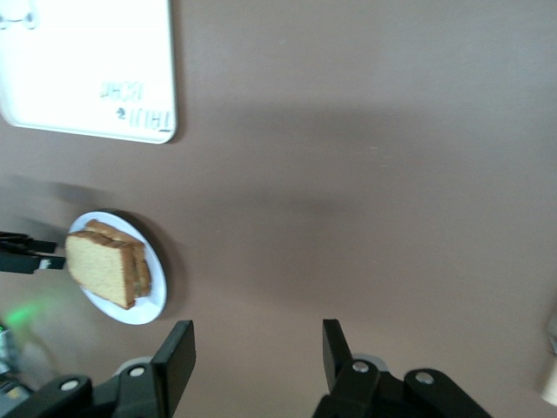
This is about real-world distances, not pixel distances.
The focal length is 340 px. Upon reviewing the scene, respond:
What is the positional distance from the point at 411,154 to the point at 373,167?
0.144 ft

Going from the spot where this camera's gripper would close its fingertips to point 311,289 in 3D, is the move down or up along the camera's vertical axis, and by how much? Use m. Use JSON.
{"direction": "down", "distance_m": 0.055}

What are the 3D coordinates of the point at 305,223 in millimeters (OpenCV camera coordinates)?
(34, 18, 456)

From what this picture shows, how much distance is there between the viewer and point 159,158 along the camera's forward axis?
1.693 ft

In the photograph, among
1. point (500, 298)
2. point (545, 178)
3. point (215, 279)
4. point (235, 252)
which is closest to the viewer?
point (545, 178)

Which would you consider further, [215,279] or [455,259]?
[215,279]

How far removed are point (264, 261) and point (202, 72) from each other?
277 mm

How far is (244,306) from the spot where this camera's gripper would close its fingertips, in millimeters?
397

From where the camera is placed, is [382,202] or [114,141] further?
[114,141]

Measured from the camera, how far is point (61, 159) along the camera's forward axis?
600 mm

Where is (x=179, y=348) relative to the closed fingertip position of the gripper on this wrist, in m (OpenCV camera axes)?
(-0.029, -0.005, -0.031)

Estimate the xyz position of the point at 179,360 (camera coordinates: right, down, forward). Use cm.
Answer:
(-4.0, 6.0, 13.3)

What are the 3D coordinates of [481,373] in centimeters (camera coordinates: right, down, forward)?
(25.8, 20.9, 42.8)

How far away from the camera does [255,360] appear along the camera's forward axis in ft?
1.889

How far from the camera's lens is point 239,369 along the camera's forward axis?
59.9cm

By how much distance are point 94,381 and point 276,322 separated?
0.581 metres

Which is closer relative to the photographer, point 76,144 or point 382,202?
point 382,202

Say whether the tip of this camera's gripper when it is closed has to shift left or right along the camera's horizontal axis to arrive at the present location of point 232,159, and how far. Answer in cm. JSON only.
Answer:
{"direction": "left", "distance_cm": 5.5}

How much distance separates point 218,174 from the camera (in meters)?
0.485

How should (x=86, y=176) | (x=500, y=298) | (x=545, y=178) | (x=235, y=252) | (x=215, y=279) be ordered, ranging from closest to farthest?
(x=545, y=178)
(x=500, y=298)
(x=235, y=252)
(x=215, y=279)
(x=86, y=176)

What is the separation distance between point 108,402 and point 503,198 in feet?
1.296

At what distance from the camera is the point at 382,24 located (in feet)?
1.148

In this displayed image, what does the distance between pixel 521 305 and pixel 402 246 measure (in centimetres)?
14.6

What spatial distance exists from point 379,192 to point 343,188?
0.045 metres

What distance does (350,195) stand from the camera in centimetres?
42.1

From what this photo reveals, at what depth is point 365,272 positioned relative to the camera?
0.446 meters

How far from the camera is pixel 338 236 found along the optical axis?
0.444m
